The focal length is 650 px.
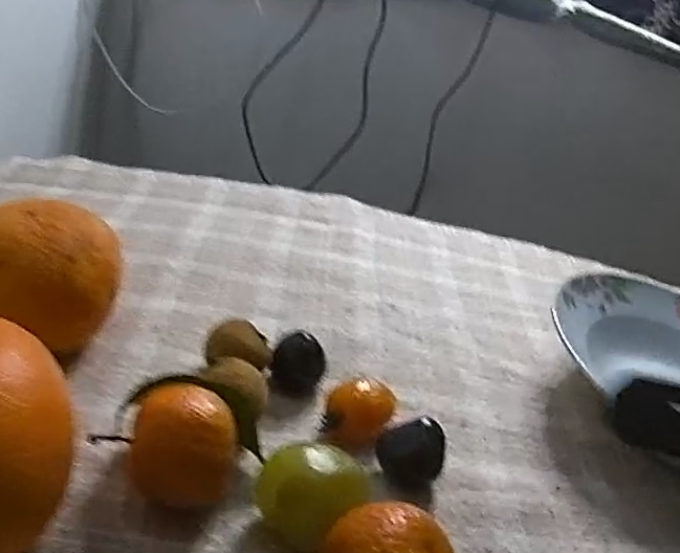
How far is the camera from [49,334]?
22.5cm

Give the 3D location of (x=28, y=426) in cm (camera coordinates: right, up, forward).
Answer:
(-7.9, -3.5, 14.6)

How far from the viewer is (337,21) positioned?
632 mm

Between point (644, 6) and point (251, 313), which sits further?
point (644, 6)

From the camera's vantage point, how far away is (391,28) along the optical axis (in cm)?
63.6

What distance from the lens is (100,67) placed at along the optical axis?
64.8cm

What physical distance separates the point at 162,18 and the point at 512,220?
1.492 ft

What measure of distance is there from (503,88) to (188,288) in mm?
491

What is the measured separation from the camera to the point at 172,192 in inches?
15.91

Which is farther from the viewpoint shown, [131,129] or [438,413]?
[131,129]

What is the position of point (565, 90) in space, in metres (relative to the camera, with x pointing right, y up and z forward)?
(0.247, 0.218, 0.674)

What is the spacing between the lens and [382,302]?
0.332 m

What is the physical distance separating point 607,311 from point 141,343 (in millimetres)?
243

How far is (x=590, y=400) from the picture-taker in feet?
0.965

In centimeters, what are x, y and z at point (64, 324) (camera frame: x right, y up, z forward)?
(-10.3, -1.4, 22.7)

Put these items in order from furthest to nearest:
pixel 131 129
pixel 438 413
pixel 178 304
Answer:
1. pixel 131 129
2. pixel 178 304
3. pixel 438 413

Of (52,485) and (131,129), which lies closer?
(52,485)

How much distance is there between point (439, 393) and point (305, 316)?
0.244 feet

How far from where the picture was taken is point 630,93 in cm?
67.2

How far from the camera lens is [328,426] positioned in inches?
9.02

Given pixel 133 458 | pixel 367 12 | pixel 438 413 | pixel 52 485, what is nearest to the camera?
pixel 52 485

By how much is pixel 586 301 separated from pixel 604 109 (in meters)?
0.443

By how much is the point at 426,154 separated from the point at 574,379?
439mm
